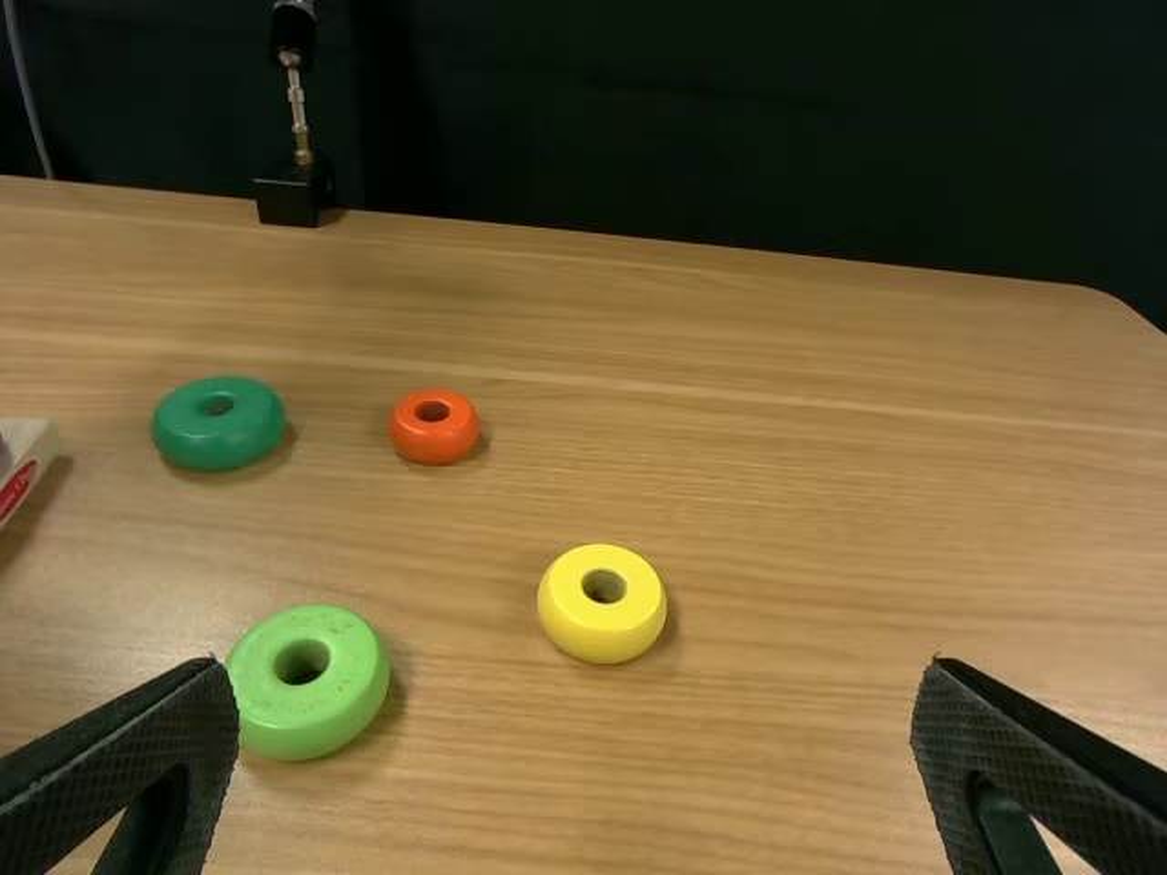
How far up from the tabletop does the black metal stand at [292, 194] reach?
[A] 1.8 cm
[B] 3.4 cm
[B] 3.4 cm
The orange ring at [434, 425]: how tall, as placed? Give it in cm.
2.1 cm.
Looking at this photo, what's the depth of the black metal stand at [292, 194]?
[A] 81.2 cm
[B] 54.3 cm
[B] 54.3 cm
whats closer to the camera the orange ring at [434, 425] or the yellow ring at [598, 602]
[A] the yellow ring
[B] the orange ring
[A] the yellow ring
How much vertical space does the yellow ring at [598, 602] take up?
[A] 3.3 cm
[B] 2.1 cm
[B] 2.1 cm
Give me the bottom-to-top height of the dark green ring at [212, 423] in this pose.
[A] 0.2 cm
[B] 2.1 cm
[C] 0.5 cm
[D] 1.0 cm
[B] 2.1 cm
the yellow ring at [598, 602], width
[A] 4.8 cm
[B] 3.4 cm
[A] 4.8 cm
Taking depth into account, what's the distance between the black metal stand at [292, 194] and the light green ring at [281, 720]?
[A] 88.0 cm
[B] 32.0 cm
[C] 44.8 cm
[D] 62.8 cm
[C] 44.8 cm
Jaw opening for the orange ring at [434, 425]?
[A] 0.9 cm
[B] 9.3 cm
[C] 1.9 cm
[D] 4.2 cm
[D] 4.2 cm
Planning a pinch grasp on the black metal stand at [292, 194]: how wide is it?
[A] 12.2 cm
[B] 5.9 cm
[B] 5.9 cm
